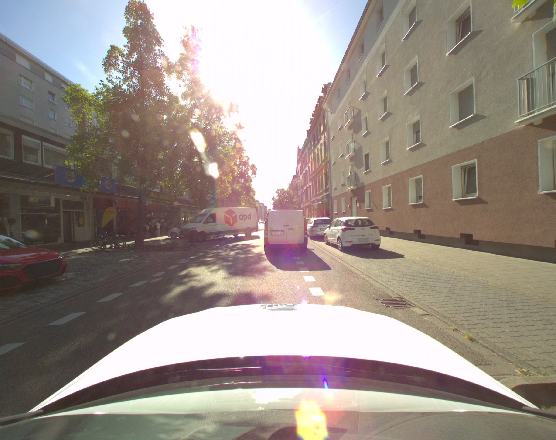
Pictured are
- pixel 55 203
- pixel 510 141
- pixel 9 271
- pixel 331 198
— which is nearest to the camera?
pixel 9 271

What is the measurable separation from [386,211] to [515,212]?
757cm

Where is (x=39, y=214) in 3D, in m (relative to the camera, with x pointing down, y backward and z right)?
(-0.38, -17.05, -18.29)

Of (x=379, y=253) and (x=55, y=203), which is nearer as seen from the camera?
(x=379, y=253)

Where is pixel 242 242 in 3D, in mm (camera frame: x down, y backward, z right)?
(1456, -14559, -2289)

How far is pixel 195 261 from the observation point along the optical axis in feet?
29.1

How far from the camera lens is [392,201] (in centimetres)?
1352

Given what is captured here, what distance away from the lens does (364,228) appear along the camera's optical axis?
9.41 metres

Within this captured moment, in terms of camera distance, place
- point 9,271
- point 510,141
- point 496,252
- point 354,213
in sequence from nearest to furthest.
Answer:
point 9,271, point 510,141, point 496,252, point 354,213

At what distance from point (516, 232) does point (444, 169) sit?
11.9 ft

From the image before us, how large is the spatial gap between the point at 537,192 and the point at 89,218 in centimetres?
2399

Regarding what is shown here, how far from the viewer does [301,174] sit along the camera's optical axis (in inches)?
2192

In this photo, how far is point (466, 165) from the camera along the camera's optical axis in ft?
28.6

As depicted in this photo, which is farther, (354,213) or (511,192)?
(354,213)

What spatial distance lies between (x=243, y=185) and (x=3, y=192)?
125 ft

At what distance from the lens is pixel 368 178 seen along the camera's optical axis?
16735 mm

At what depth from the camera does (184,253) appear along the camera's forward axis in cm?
1108

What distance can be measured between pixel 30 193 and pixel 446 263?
2034 centimetres

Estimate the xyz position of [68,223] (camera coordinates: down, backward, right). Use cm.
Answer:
(28, -1696, -1593)

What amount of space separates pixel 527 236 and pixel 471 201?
2.04 m

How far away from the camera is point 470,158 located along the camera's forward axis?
8125mm

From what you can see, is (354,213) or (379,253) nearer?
(379,253)

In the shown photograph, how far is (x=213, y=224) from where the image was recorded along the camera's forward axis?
17124 mm
